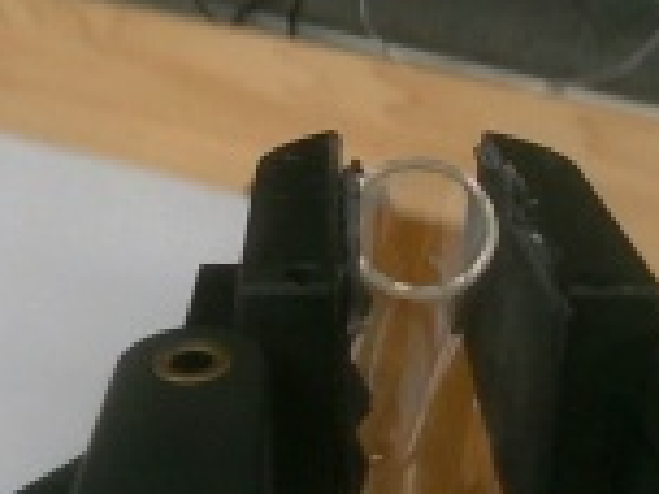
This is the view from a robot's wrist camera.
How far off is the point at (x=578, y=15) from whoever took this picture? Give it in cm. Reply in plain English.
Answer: 134.8 cm from the camera.
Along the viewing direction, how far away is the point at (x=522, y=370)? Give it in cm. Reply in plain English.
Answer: It's about 8.3 cm away.
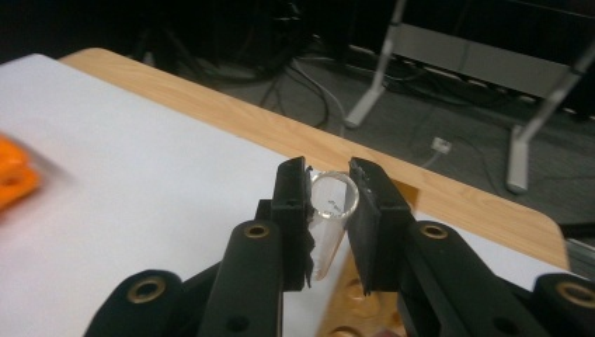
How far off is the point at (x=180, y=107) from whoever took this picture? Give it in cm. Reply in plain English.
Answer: 46.3 cm from the camera.
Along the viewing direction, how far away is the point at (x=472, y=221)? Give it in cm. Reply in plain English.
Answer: It's about 35.8 cm away.
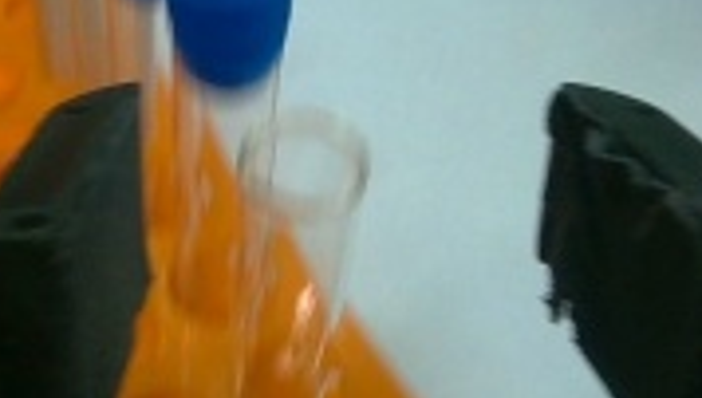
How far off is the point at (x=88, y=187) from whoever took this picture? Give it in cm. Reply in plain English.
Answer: 7.6 cm from the camera.
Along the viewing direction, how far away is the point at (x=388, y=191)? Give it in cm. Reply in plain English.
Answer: It's about 23.7 cm away.
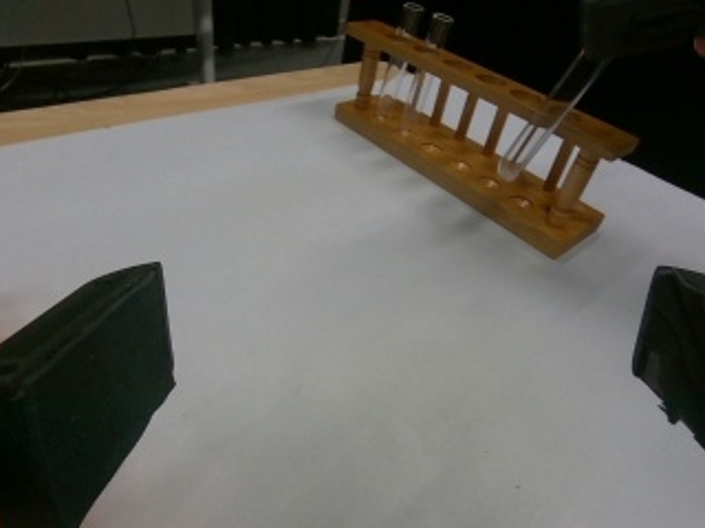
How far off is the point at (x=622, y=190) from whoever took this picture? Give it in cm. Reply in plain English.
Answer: 43.0 cm from the camera.
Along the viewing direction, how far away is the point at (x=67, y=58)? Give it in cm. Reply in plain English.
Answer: It's about 184.9 cm away.
